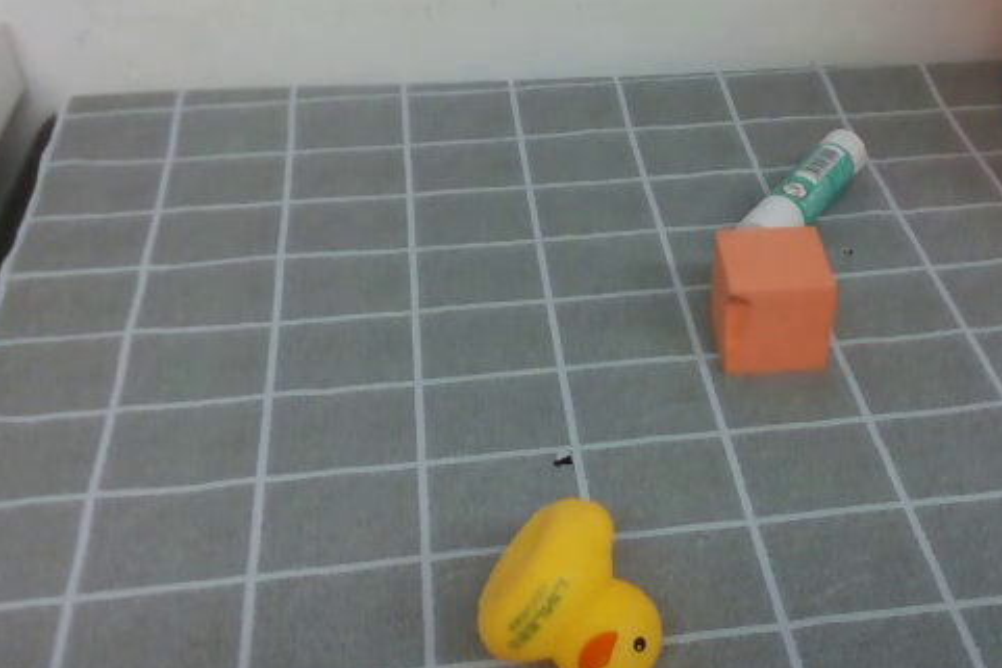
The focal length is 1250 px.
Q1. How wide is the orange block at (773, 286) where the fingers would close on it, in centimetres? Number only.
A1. 4.4

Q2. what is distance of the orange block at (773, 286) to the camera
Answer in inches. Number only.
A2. 16.8

